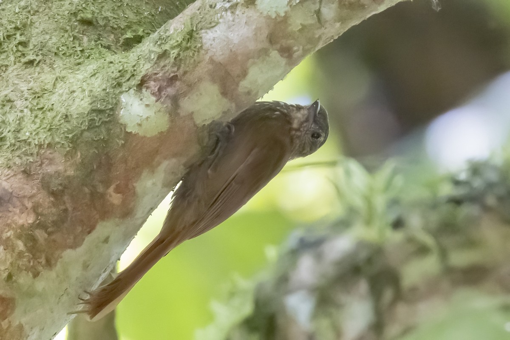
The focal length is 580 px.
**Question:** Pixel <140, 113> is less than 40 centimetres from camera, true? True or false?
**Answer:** True

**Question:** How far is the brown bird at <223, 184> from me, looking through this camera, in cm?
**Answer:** 25.9

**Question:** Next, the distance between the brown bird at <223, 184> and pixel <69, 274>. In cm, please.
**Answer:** 7.4

